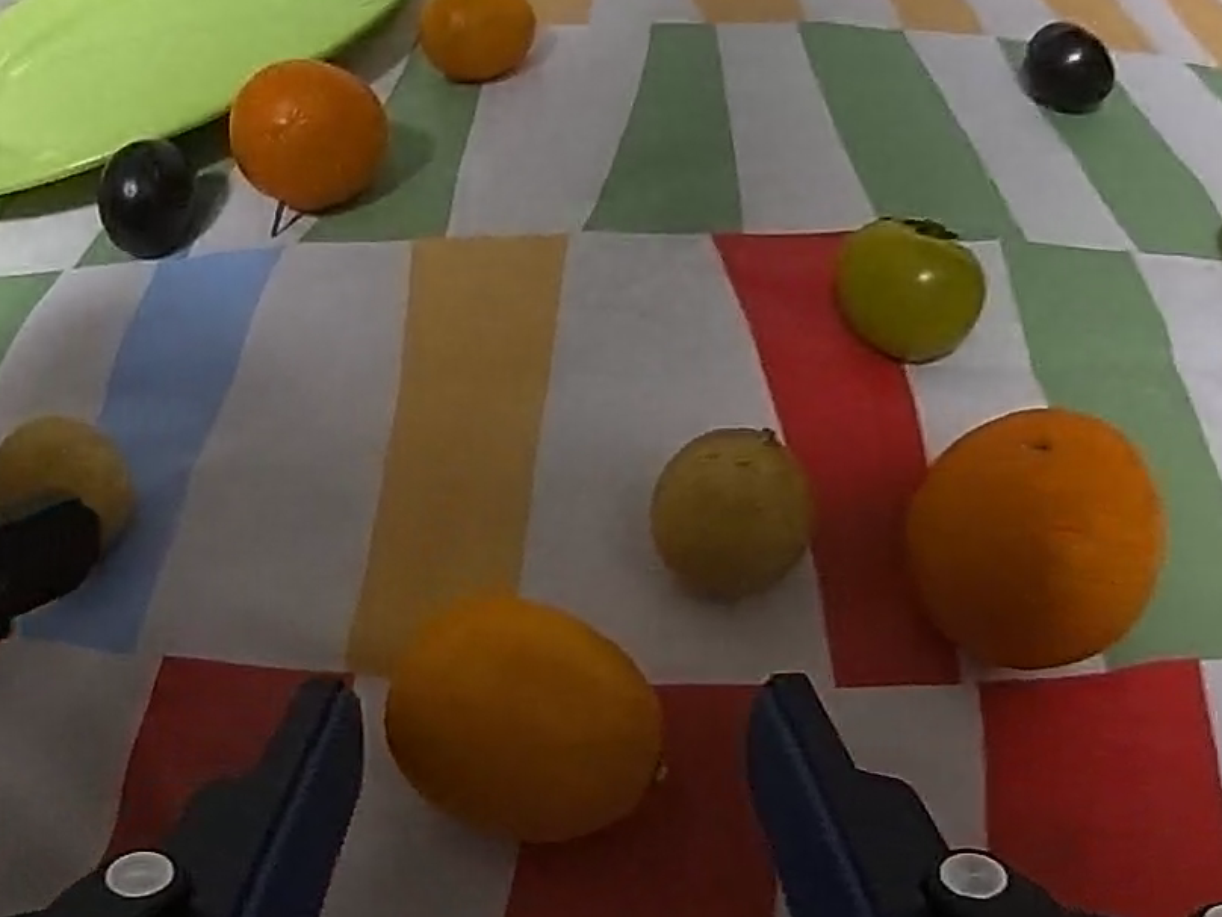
### If the screen darkens row by row starting at the bottom, which of the green persimmon-like fruit at <912, 288> or the smooth oval orange fruit at <527, 718> goes dark first?
The smooth oval orange fruit.

### Would light from a torch held at the smooth oval orange fruit at <527, 718> have to travel right or left across the picture to reach the dull yellow-brown fruit at <731, 515>?
Right.

### Claim one: the dull yellow-brown fruit at <731, 515> sits left of the smooth oval orange fruit at <527, 718>. Claim two: the dull yellow-brown fruit at <731, 515> sits right of the smooth oval orange fruit at <527, 718>. Which claim is false, the first claim or the second claim?
The first claim.

### If rows were numbered upward starting from the bottom edge, which of the green persimmon-like fruit at <912, 288> or the smooth oval orange fruit at <527, 718> would be in a higher-numbered row?
The green persimmon-like fruit.

### If the green persimmon-like fruit at <912, 288> and the smooth oval orange fruit at <527, 718> were slid sideways until both sat on one line of sight from the camera, which would block the view of the other, the smooth oval orange fruit at <527, 718> or the green persimmon-like fruit at <912, 288>?
The smooth oval orange fruit.

